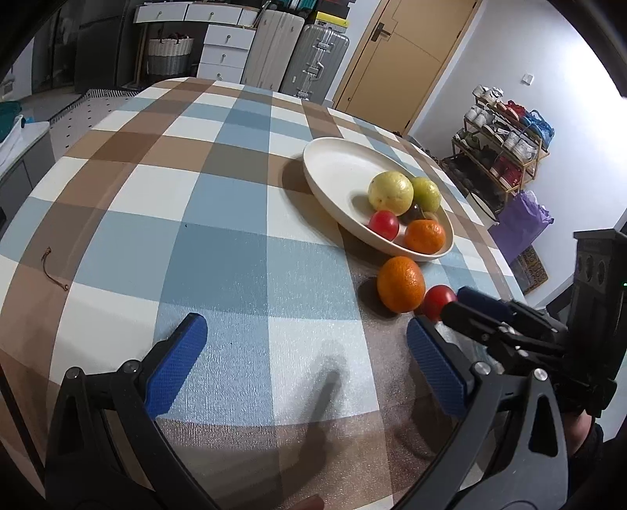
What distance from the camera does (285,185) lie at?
0.266 metres

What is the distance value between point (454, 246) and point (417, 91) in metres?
3.199

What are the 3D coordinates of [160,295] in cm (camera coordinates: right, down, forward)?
(-9.8, 3.3, 13.7)

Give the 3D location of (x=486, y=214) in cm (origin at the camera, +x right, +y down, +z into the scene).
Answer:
(112.0, -19.8, 118.8)

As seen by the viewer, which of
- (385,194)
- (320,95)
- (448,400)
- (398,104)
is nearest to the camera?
(448,400)

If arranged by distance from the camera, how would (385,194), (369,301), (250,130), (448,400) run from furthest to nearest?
(250,130), (385,194), (369,301), (448,400)

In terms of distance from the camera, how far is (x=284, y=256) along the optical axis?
0.199 m

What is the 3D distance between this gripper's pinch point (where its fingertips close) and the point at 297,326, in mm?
39

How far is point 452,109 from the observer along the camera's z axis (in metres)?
2.187

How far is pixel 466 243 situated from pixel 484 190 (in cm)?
169.1

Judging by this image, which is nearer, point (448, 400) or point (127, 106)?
point (448, 400)

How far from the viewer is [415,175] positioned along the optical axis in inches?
18.55

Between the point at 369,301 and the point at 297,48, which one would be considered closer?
the point at 369,301

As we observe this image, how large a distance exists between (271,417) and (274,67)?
223.8cm

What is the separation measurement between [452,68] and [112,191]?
3.730 metres

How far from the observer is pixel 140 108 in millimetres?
281

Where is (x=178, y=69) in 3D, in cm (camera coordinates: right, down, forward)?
(-107.5, -146.8, 139.1)

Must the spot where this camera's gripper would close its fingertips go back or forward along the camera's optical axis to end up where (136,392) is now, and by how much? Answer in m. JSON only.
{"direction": "back", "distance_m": 0.082}

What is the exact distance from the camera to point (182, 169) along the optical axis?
223 millimetres

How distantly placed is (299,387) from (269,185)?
0.656ft

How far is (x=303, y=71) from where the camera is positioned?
1.696 metres

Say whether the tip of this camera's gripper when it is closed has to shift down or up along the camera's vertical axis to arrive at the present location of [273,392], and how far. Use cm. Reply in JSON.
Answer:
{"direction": "down", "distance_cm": 5.4}

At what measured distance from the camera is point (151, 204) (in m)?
0.180

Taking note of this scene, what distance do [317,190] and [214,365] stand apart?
0.580ft

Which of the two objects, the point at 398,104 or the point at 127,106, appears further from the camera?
the point at 398,104

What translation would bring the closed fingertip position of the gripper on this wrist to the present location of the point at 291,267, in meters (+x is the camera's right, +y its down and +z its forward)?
(-0.012, -0.017, 0.065)

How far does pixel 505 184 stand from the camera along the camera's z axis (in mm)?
1248
